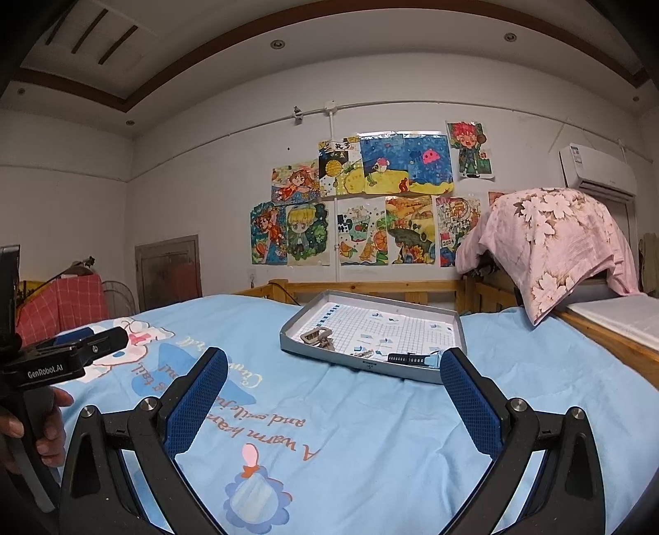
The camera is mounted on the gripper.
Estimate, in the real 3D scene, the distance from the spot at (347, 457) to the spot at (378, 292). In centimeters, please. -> I get 112.5 centimeters.
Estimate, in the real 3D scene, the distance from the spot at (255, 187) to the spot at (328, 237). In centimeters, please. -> I get 58.5 centimeters.
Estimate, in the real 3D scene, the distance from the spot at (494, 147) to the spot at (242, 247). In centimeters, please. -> I get 167.9 centimeters.
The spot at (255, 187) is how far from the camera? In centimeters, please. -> Estimated at 149.5 centimeters.
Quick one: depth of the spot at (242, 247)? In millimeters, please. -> Estimated at 1555 millimeters.
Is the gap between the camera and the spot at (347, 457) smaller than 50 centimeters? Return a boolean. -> true
